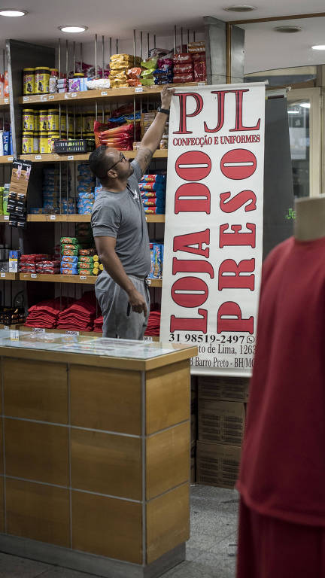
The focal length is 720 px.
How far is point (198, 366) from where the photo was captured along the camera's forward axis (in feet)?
14.4

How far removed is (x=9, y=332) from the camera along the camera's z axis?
3895 millimetres

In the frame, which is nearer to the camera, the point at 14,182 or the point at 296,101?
the point at 296,101

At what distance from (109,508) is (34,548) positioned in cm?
52

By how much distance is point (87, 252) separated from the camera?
17.5ft

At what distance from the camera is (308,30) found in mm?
4719

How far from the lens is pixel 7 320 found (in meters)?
5.68

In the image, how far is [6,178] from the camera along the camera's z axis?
629 centimetres

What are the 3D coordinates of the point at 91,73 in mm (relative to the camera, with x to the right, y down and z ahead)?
(-546, -1656, 5496)

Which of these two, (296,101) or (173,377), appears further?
(296,101)

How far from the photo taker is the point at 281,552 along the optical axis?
1.27 m

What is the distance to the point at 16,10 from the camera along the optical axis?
15.4ft

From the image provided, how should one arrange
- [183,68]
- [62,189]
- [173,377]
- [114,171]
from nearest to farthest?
1. [173,377]
2. [114,171]
3. [183,68]
4. [62,189]

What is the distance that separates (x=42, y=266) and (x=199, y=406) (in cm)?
180

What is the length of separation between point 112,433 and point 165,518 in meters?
0.46

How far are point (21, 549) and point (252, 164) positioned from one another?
8.15ft

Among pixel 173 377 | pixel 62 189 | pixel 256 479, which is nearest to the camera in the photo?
pixel 256 479

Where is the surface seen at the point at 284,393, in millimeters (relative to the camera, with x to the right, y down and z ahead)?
(219, 187, 1282)

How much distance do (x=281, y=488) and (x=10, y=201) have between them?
4673 millimetres

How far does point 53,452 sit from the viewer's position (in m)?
3.25

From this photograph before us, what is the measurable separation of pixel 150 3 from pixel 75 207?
1.64 meters

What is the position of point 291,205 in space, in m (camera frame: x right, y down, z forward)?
(0.78, -0.50, 4.34)

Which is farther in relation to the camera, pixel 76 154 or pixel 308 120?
pixel 76 154
